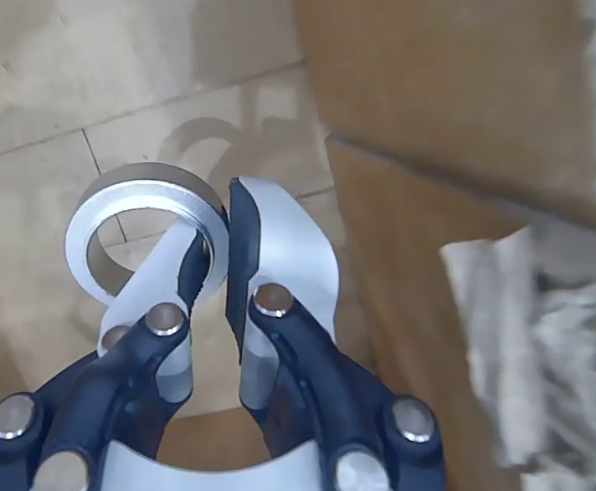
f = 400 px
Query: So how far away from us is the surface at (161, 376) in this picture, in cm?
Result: 8 centimetres
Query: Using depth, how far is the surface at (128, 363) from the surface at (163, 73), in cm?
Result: 14 centimetres
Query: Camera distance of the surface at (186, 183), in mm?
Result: 109 millimetres
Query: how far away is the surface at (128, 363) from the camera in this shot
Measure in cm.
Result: 7 centimetres
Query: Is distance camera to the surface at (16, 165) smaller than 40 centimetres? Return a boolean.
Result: true
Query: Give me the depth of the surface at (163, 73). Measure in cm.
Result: 17 centimetres
